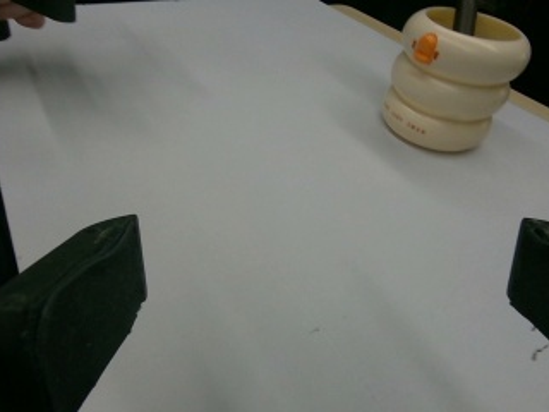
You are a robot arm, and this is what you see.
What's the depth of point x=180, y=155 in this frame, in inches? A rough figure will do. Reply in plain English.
Point x=180, y=155 lies at roughly 12 inches from the camera.
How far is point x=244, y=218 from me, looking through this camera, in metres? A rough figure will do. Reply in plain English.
From the viewpoint of this photo, point x=244, y=218 is 0.25 metres away.
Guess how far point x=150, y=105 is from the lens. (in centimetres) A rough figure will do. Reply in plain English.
Point x=150, y=105 has a depth from the camera of 34 centimetres.
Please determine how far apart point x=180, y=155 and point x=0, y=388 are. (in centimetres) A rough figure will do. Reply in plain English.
The estimated distance from point x=0, y=388 to point x=180, y=155 is 25 centimetres.
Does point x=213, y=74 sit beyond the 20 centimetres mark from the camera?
Yep.
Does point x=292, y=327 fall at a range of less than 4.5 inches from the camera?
Nope.
